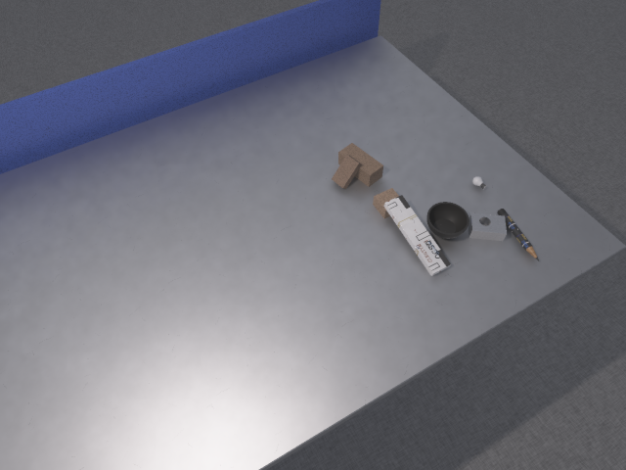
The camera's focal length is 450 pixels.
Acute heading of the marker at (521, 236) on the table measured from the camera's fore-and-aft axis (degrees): 17
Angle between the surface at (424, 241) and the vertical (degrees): 80
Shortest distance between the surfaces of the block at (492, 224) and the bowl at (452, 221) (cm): 1
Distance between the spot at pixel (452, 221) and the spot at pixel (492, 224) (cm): 9
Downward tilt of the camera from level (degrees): 55
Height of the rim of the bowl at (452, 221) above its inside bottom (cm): 4
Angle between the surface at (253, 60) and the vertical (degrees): 0
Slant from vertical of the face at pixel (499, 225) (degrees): 90
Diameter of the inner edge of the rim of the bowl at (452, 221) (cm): 8
